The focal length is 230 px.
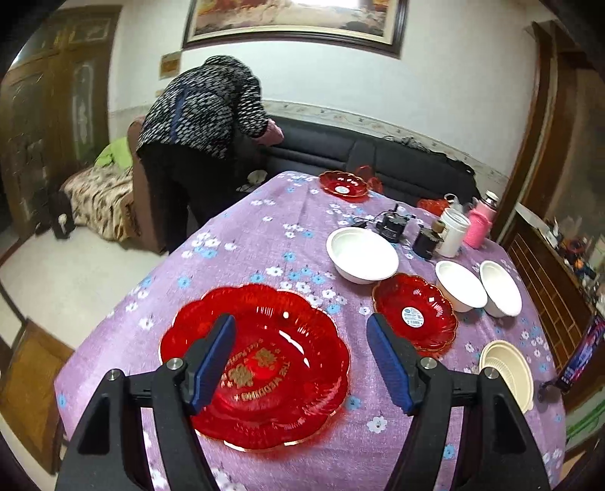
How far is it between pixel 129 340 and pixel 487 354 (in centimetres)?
52.5

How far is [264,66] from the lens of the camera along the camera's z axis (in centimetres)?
139.1

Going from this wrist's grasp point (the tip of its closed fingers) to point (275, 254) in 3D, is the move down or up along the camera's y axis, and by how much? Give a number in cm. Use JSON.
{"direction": "up", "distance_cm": 3.5}

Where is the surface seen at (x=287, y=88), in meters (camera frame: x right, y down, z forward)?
(-0.110, -1.291, 1.477)

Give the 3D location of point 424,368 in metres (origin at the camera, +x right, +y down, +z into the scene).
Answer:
(0.045, 0.042, 0.069)

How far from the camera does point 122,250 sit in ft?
4.435

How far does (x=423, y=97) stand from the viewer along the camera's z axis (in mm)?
1248

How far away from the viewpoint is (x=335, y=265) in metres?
0.402

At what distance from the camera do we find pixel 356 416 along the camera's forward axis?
218mm

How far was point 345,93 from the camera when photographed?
55.41 inches

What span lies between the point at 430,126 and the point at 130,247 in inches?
95.38

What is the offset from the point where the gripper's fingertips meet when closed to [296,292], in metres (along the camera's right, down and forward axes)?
(-0.008, 0.025, 0.233)

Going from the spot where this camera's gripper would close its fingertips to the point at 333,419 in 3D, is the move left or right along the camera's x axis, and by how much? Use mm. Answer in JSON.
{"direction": "right", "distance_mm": 36}

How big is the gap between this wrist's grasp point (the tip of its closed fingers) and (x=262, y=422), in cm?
15.9

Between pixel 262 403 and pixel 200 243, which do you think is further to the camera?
pixel 200 243

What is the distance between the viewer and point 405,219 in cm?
53.1

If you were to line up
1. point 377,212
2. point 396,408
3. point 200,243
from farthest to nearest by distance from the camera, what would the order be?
point 377,212
point 200,243
point 396,408

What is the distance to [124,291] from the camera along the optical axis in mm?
1116

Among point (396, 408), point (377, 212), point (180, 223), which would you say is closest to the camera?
point (396, 408)

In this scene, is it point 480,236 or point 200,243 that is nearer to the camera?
point 200,243

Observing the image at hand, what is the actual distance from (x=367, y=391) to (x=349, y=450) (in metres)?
0.083

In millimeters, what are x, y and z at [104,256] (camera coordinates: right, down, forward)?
(-1473, 17, 1271)

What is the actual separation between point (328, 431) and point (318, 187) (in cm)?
65.5

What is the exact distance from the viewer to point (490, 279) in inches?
16.79

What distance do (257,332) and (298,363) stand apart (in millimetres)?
67

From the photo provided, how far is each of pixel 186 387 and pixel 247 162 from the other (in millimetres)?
1682
